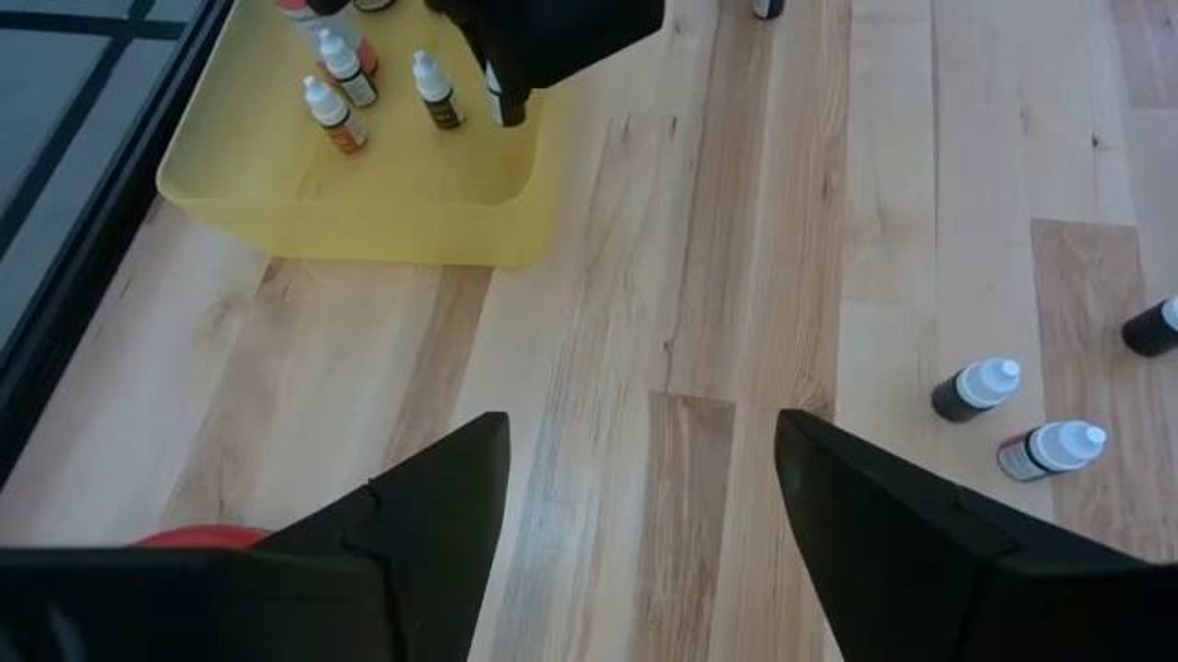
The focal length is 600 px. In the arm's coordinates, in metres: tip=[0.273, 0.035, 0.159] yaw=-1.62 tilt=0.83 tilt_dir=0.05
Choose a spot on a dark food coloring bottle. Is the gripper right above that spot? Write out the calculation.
Dark food coloring bottle: pixel (435, 89)
Going straight down, the gripper lands at: (660, 555)
Gap right in the picture ≈ -0.110 m
Gap up in the picture ≈ 0.234 m
Picture right, in the arm's axes = (cos(yaw), sin(yaw)) = (cos(-1.62), sin(-1.62)) = (-0.049, -0.999)
Picture up, in the arm's axes = (-sin(yaw), cos(yaw)) = (0.999, -0.049)
Move = gap right * picture right + gap up * picture up = -0.110 * (-0.049, -0.999) + 0.234 * (0.999, -0.049) = (0.239, 0.098) m
New position = tip + move = (0.273, 0.035) + (0.239, 0.098) = (0.512, 0.133) m
Distance to move = sqrt(0.239^2 + 0.098^2) = 0.258 m
Lined up (within 0.02 m)? 0.258 >= 0.02, so no
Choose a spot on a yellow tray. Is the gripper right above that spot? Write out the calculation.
Yellow tray: pixel (267, 173)
Going straight down, the gripper lands at: (660, 555)
Gap right in the picture ≈ -0.221 m
Gap up in the picture ≈ 0.213 m
Picture right, in the arm's axes = (cos(yaw), sin(yaw)) = (cos(-1.62), sin(-1.62)) = (-0.049, -0.999)
Picture up, in the arm's axes = (-sin(yaw), cos(yaw)) = (0.999, -0.049)
Move = gap right * picture right + gap up * picture up = -0.221 * (-0.049, -0.999) + 0.213 * (0.999, -0.049) = (0.224, 0.210) m
New position = tip + move = (0.273, 0.035) + (0.224, 0.210) = (0.497, 0.245) m
Distance to move = sqrt(0.224^2 + 0.210^2) = 0.307 m
Lined up (within 0.02 m)? 0.307 >= 0.02, so no
